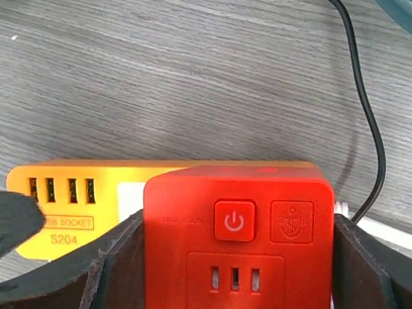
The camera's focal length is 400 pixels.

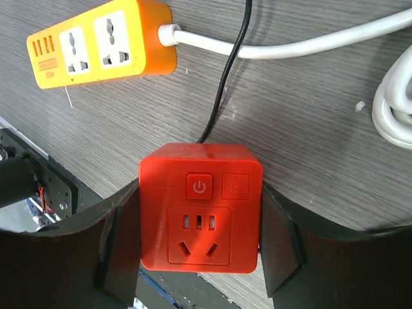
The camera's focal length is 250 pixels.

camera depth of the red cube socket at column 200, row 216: 4.6 in
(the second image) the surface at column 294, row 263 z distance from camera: 3.1 in
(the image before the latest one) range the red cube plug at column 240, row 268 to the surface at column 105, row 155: 5.5 in
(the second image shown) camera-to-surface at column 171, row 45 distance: 7.0 in
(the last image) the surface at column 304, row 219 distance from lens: 3.3 in
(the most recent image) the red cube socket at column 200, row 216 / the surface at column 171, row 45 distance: 4.9 in
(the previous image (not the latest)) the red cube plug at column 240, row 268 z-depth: 4.6 in
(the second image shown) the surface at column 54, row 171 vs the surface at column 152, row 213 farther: The surface at column 54, row 171
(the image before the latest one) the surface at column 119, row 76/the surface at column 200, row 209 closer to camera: The surface at column 200, row 209
